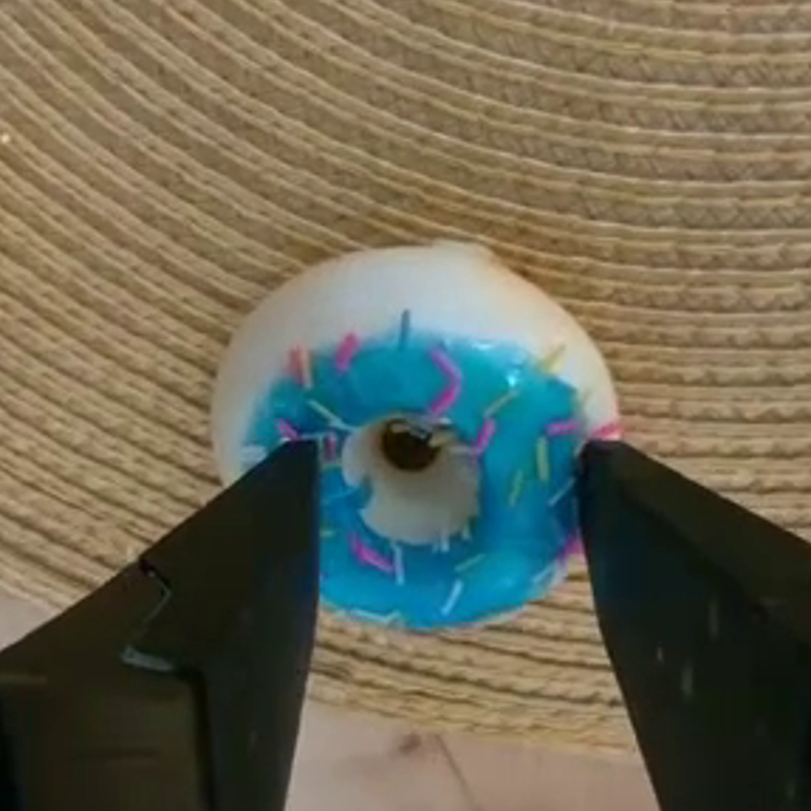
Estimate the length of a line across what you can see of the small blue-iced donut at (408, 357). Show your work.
True span ≈ 4.6 cm
Edges: (297, 277), (553, 583)
Span in pixels = √((553 − 297)² + (583 − 277)²) = 399 px
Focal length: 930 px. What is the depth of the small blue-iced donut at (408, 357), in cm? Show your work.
Distance = focal length × true span ÷ span in pixels = 930 × 4.6 ÷ 399 = 10.7 cm
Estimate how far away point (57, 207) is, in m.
0.114
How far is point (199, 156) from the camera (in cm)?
11.0
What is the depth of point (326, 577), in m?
0.107
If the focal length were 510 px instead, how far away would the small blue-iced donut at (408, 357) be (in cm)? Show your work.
Distance = focal length × true span ÷ span in pixels = 510 × 4.6 ÷ 399 = 5.9 cm
